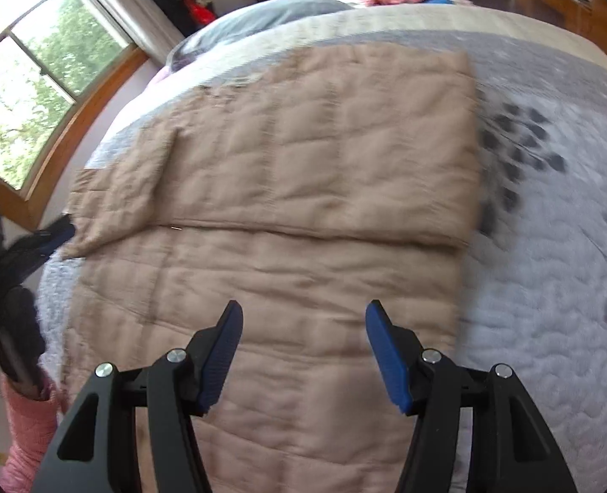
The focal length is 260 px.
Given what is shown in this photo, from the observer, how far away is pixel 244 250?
18.8 cm

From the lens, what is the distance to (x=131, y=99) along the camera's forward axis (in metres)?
1.264

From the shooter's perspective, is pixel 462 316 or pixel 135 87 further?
pixel 135 87

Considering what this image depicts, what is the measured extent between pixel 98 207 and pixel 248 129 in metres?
0.286

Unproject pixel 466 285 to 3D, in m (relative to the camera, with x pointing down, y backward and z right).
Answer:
(0.025, -0.142, 0.105)

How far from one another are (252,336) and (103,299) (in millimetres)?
222

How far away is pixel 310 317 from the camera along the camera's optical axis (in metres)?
0.149

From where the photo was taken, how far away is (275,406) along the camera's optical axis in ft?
0.440

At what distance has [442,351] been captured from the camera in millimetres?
120

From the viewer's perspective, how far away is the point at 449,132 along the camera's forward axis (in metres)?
0.143

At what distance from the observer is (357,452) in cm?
10.6

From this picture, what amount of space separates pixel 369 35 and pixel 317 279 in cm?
37.4

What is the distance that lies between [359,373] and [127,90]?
1.985 m

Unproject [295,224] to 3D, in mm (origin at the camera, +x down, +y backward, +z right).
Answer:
(-15, -176, -5)

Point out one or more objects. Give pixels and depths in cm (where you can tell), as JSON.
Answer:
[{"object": "sleeve", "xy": [121, 193], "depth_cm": 27.4}, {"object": "grey pillow", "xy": [270, 19]}, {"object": "bed", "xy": [558, 261]}, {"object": "window", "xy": [28, 104]}, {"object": "jacket", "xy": [304, 201], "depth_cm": 17.7}]

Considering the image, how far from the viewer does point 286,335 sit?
150 millimetres

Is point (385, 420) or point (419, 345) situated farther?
point (385, 420)

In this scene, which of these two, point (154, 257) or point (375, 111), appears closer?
point (375, 111)
